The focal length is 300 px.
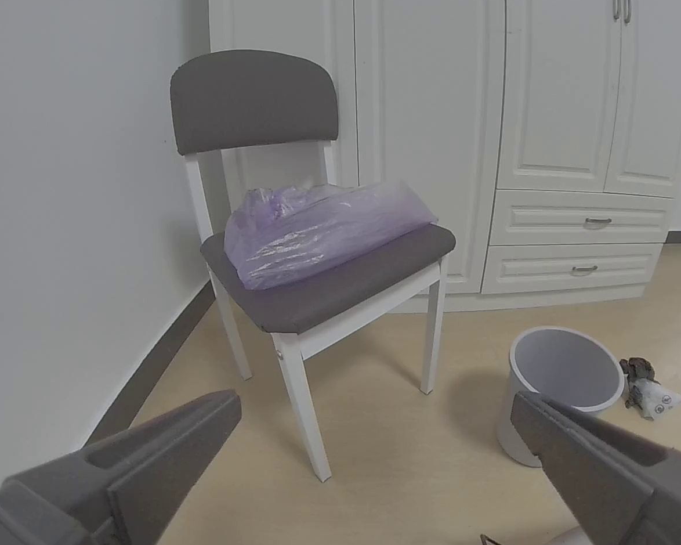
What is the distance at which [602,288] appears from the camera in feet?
2.964

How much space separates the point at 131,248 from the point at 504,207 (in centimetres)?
107.0

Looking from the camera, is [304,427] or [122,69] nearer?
[304,427]

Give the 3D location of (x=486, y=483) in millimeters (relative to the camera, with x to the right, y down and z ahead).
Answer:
(283, 437, 499)

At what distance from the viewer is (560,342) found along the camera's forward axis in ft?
1.780

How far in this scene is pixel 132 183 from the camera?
0.725 m

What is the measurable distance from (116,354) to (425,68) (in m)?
1.075

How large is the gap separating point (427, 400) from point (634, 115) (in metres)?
1.068

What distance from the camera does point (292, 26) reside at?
62.4 centimetres

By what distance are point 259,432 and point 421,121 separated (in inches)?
34.54

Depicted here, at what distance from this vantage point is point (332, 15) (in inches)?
23.66

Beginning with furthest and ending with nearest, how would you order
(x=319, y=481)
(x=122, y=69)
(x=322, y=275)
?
1. (x=122, y=69)
2. (x=319, y=481)
3. (x=322, y=275)

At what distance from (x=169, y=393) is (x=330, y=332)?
0.654m

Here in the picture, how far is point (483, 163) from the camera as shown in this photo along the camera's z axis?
2.450ft

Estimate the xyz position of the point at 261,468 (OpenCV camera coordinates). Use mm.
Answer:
(-178, 425, 588)

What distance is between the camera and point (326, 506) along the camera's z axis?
50.9cm

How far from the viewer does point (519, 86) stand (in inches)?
24.64

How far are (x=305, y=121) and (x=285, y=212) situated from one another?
23.8 centimetres

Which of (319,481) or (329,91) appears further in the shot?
(329,91)

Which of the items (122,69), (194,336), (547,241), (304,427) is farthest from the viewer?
(194,336)

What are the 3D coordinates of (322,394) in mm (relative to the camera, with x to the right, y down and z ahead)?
(-50, 317, 759)

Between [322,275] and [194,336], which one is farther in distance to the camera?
[194,336]

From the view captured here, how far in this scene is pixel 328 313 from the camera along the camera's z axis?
365 mm
